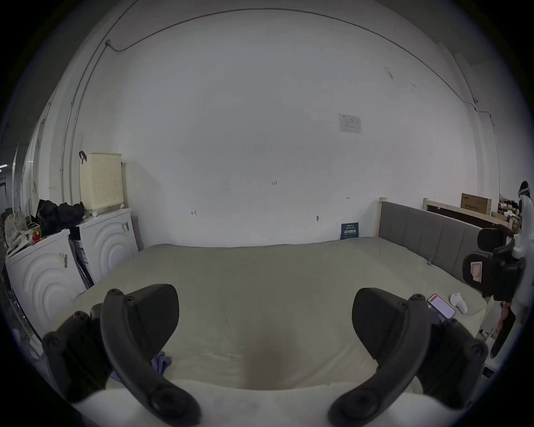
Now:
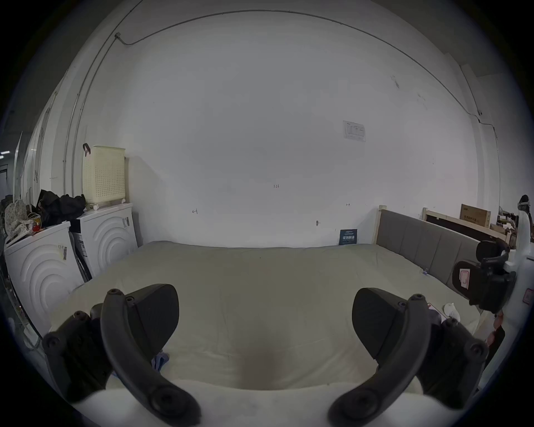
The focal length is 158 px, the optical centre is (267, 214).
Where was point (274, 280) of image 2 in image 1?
[276, 277]
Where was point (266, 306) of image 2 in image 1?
[268, 304]
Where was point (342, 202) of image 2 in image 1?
[342, 196]
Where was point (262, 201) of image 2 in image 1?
[261, 199]
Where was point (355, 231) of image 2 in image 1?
[356, 224]
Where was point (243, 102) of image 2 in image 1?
[237, 100]
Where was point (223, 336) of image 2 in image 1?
[225, 337]
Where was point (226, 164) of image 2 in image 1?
[223, 164]
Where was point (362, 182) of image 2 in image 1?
[361, 175]
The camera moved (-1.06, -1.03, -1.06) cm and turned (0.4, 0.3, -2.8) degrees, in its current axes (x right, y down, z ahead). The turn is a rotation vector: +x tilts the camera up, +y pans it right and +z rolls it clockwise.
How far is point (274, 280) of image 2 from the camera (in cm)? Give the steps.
In image 1: (276, 277)
Lens distortion: small
Without the rotation = (276, 277) rotated by (-0.4, -0.3, 2.8) degrees = (272, 279)
Parallax in x = 272 - 274 = -2 px, too small to triangulate
Estimated depth: about 75.0 cm
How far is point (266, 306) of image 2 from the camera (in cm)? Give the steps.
In image 1: (268, 304)
Lens distortion: too large to triangulate
Estimated depth: about 56.0 cm
